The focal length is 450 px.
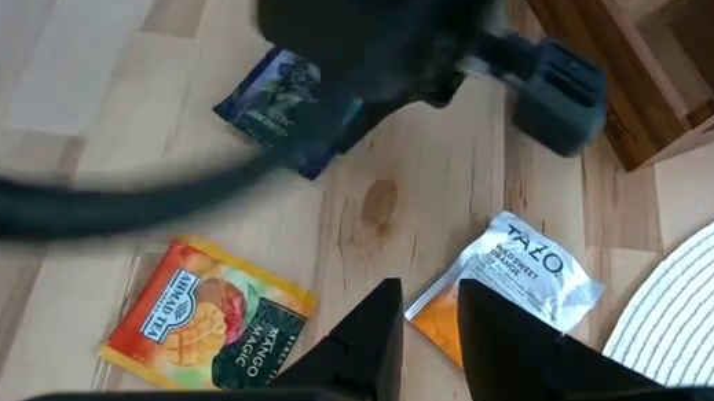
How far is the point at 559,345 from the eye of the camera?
67 mm

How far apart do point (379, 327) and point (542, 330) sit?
28 millimetres

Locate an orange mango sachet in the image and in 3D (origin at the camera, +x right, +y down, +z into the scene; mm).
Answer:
(208, 319), at (-66, 54, 205)

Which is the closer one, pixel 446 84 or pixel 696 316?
pixel 446 84

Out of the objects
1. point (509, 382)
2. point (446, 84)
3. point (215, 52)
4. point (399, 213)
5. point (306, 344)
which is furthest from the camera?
point (215, 52)

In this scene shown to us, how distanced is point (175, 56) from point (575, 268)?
24.6 centimetres

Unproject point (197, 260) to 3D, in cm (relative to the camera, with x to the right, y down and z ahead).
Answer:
(-7.5, 2.8, 21.6)

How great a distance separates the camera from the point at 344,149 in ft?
0.779

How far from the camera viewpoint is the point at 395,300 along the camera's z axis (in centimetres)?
9.0

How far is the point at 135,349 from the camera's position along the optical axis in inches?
7.94

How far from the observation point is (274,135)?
244 millimetres

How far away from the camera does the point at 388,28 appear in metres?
0.114

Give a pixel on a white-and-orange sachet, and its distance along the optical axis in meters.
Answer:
(524, 276), 0.212 meters

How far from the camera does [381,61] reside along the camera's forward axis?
122 mm

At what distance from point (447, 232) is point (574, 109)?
0.093 metres

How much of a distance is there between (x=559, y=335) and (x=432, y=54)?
0.075 metres

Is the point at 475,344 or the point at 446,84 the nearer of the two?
the point at 475,344

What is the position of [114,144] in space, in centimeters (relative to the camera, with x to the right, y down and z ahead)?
(-12.5, -2.9, 24.4)

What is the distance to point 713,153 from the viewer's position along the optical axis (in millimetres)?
243
